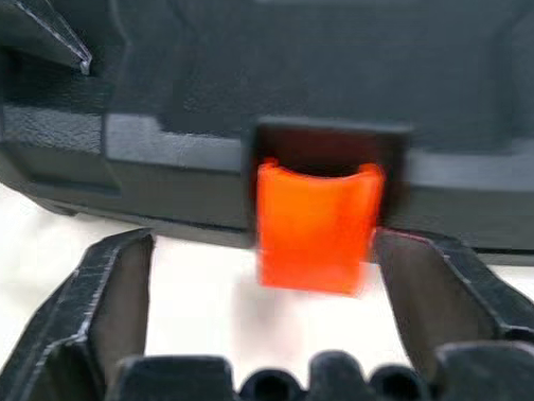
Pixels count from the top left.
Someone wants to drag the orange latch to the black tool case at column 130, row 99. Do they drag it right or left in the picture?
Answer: left
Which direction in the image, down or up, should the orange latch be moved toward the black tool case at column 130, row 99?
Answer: up
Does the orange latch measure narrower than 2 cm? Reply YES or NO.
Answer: NO
